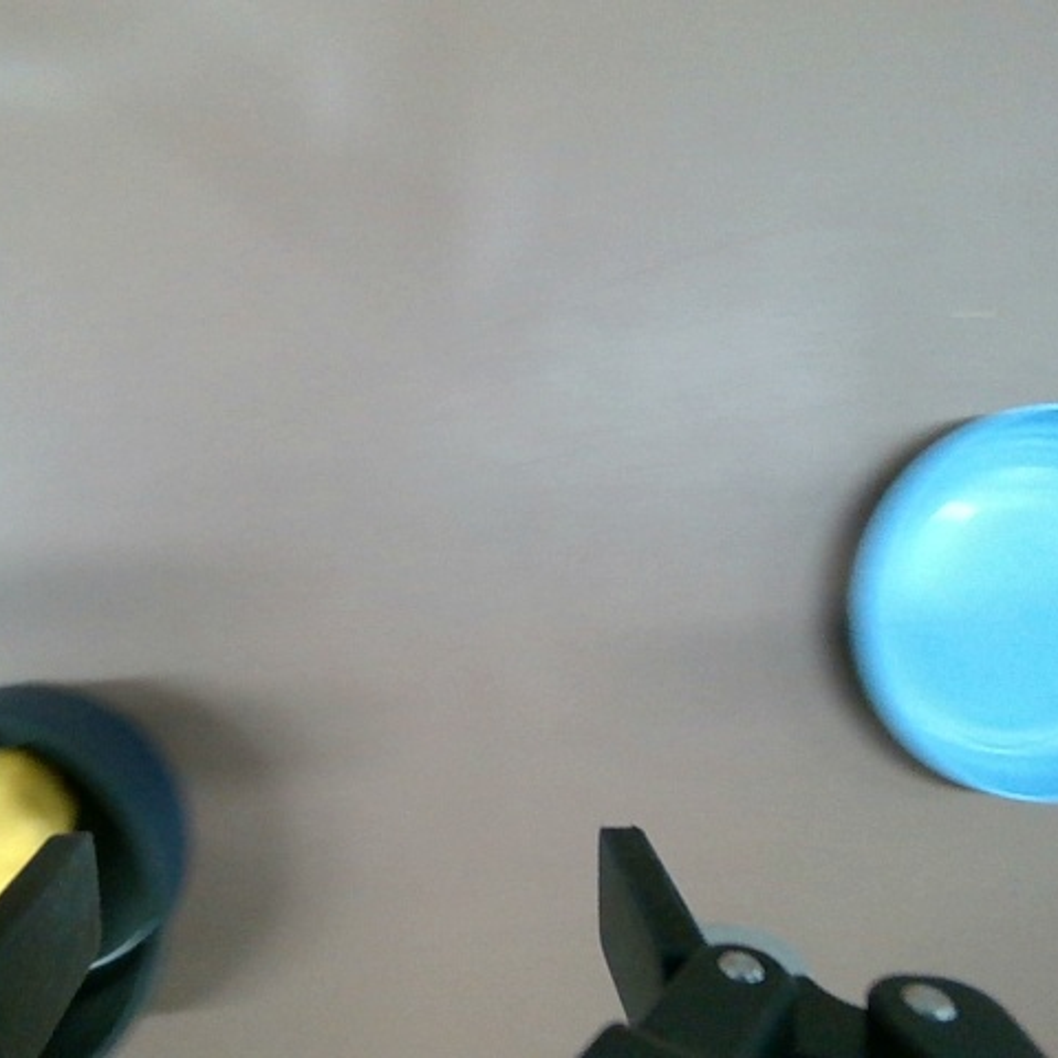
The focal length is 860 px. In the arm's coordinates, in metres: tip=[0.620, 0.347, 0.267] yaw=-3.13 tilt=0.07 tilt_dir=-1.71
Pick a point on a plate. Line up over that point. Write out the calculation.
Plate: at (979, 563)
Where the gripper would land: (372, 628)
Offset right in the picture ≈ 0.306 m
Offset up in the picture ≈ 0.028 m
Picture right, in the arm's axes = (cos(yaw), sin(yaw)) = (cos(-3.13), sin(-3.13)) = (-1.000, -0.012)
Picture up, in the arm's axes = (-sin(yaw), cos(yaw)) = (0.012, -1.000)
Move = offset right × picture right + offset up × picture up = 0.306 × (-1.000, -0.012) + 0.028 × (0.012, -1.000) = (-0.306, -0.032) m
New position = tip + move = (0.620, 0.347) + (-0.306, -0.032) = (0.314, 0.315) m
Distance to move = √((-0.306)² + (-0.032)²) = 0.308 m
Lined up to begin with (within 0.02 m)? 0.308 ≥ 0.02, so no
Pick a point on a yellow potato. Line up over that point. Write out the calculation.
Yellow potato: at (5, 803)
Where the gripper would land: (372, 628)
Offset right in the picture ≈ -0.165 m
Offset up in the picture ≈ -0.070 m
Picture right, in the arm's axes = (cos(yaw), sin(yaw)) = (cos(-3.13), sin(-3.13)) = (-1.000, -0.012)
Picture up, in the arm's axes = (-sin(yaw), cos(yaw)) = (0.012, -1.000)
Move = offset right × picture right + offset up × picture up = -0.165 × (-1.000, -0.012) + (-0.070) × (0.012, -1.000) = (0.164, 0.072) m
New position = tip + move = (0.620, 0.347) + (0.164, 0.072) = (0.784, 0.419) m
Distance to move = √(0.164² + 0.072²) = 0.179 m
Lined up to begin with (within 0.02 m)? 0.179 ≥ 0.02, so no
